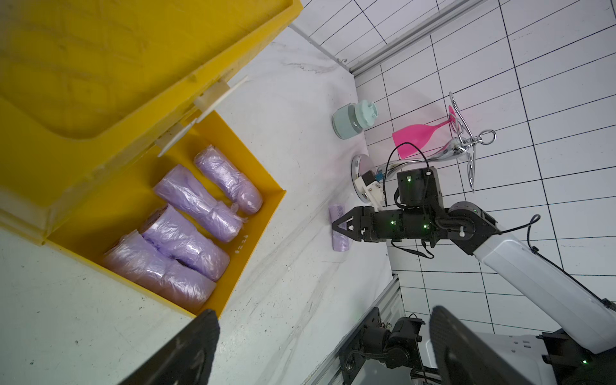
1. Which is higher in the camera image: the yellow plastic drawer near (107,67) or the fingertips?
In the camera image, the yellow plastic drawer near (107,67) appears higher than the fingertips.
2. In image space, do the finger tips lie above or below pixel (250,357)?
The finger tips appear above pixel (250,357) in the frame.
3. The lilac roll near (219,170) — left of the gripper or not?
yes
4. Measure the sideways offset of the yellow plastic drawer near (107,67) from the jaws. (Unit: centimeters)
The side-to-side move that centers the gripper on the yellow plastic drawer near (107,67) is 6.8cm left.
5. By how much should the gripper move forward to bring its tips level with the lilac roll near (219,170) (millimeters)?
For the fingertips to be even with the lilac roll near (219,170), the arm must advance 214mm.
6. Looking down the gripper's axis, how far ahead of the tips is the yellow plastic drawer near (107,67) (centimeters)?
Depth-wise, along the approach, the yellow plastic drawer near (107,67) lies in front of the fingers by 1.7cm.
